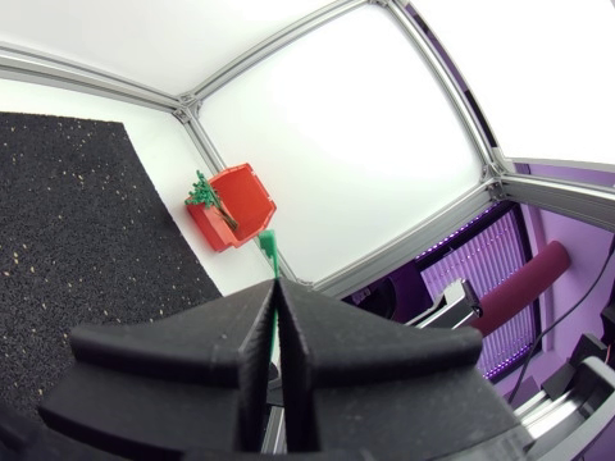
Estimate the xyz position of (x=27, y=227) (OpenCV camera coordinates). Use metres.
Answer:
(-0.281, 0.004, 0.192)

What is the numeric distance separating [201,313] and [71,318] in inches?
10.23

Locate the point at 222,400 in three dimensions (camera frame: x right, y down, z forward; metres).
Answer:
(-0.011, 0.024, 0.034)

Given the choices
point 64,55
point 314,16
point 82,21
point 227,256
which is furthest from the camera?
point 314,16

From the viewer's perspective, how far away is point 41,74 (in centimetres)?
25.6

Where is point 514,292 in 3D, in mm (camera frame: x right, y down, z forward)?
(1798, 563, 2007)

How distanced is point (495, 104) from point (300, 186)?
0.624 meters

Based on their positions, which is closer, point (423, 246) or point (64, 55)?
point (64, 55)

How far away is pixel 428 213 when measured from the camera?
0.858m

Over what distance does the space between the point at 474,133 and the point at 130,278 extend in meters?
0.940

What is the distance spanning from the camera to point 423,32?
2.286ft

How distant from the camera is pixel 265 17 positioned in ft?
1.972

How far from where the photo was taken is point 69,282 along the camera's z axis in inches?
8.82

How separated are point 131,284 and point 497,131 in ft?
3.053

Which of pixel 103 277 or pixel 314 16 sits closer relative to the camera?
pixel 103 277

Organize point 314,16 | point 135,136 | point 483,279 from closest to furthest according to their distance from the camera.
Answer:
point 135,136 → point 314,16 → point 483,279

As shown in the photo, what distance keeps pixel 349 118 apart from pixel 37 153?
0.763 metres

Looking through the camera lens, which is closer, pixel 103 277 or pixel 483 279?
pixel 103 277

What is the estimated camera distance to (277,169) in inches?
33.23

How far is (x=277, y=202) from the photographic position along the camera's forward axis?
86.8 cm

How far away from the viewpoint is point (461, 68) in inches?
25.72

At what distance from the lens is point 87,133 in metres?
0.341

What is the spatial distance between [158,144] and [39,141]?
1.172 ft
